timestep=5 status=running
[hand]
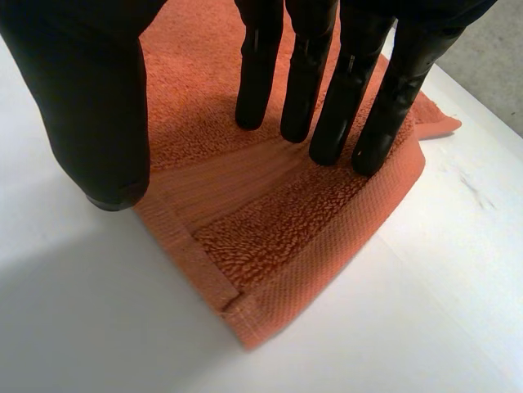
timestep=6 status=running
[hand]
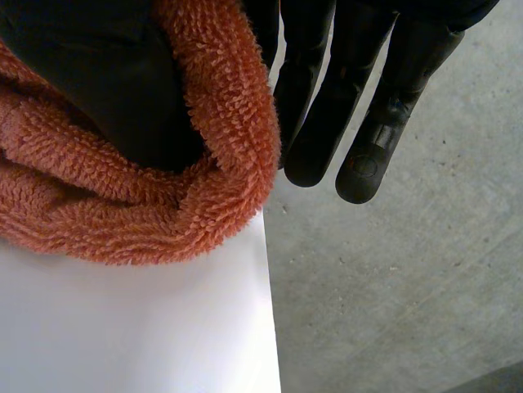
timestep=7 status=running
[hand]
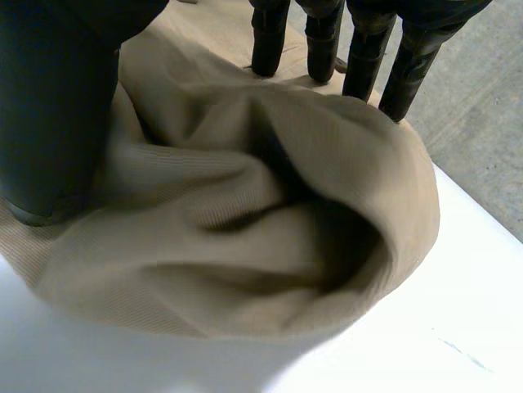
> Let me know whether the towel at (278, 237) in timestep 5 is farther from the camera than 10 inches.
Nope.
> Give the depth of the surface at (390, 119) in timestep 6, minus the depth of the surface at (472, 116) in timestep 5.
-13 inches.
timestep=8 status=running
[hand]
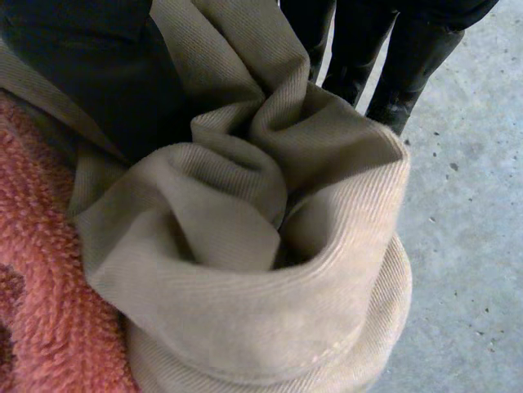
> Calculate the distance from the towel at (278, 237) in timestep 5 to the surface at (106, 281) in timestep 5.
3 inches.
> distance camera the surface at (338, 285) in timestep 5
6 inches.
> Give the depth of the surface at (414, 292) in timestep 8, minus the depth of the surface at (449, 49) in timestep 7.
-5 inches.
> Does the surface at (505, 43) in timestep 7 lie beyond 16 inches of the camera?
Yep.
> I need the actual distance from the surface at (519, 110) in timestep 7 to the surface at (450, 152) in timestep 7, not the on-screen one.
5 inches.
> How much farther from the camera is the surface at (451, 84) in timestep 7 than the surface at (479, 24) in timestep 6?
7 inches.
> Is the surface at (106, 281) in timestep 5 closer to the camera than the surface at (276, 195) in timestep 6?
Yep.
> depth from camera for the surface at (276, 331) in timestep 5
5 inches.
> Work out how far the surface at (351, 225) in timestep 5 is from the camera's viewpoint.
7 inches.
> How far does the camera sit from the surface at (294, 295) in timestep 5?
5 inches.
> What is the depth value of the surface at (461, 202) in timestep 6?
23 inches.
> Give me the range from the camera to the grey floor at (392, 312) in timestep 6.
28 inches.
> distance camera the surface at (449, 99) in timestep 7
25 inches.
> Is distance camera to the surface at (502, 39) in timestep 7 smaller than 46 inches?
Yep.
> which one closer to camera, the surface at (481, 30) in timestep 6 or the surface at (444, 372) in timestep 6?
The surface at (481, 30) in timestep 6.
